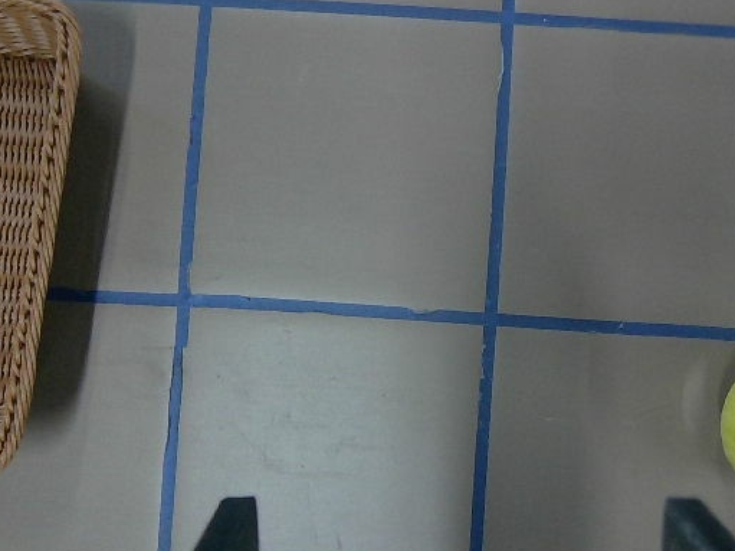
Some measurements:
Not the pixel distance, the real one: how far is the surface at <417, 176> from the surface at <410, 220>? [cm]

~3.6cm.

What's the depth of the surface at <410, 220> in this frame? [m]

~0.524m.

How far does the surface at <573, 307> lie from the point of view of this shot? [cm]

~51.3cm.

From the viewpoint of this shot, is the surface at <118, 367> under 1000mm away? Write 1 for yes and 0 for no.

1

